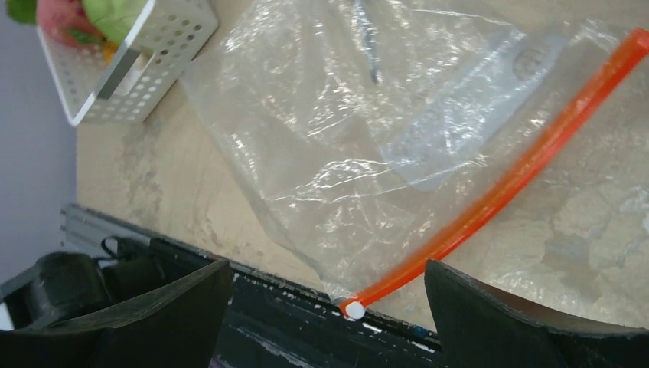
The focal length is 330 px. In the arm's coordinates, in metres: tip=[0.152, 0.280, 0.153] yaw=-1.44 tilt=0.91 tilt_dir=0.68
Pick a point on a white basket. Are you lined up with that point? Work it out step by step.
White basket: at (113, 93)
Spot straight below the gripper: (425, 233)
Offset right in the picture ~ -0.324 m
Offset up in the picture ~ 0.144 m
Picture right, in the arm's axes = (cos(yaw), sin(yaw)) = (cos(-1.44), sin(-1.44)) = (0.130, -0.991)
Picture up, in the arm's axes = (-sin(yaw), cos(yaw)) = (0.991, 0.130)
Move = offset right * picture right + offset up * picture up = -0.324 * (0.130, -0.991) + 0.144 * (0.991, 0.130) = (0.101, 0.340) m
Target = tip + move = (0.152, 0.280) + (0.101, 0.340) = (0.253, 0.620) m
Length of the move = sqrt(0.101**2 + 0.340**2) = 0.355 m
Lined up (within 0.02 m)? 0.355 >= 0.02, so no
